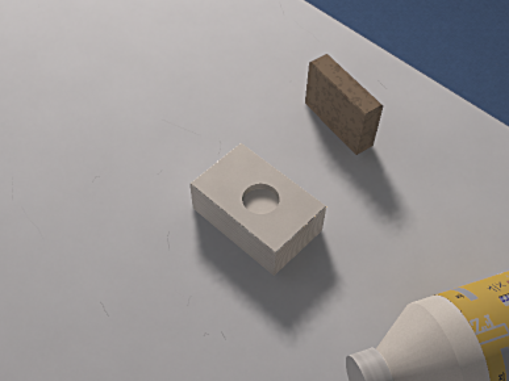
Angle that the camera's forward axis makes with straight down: 36°
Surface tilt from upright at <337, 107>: 0°
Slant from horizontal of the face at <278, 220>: 0°
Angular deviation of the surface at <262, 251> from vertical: 1°
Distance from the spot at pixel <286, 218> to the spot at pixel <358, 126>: 8.7cm
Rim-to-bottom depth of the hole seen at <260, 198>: 0.6cm
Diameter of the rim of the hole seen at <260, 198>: 2.3cm
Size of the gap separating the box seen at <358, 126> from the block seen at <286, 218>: 6.2cm
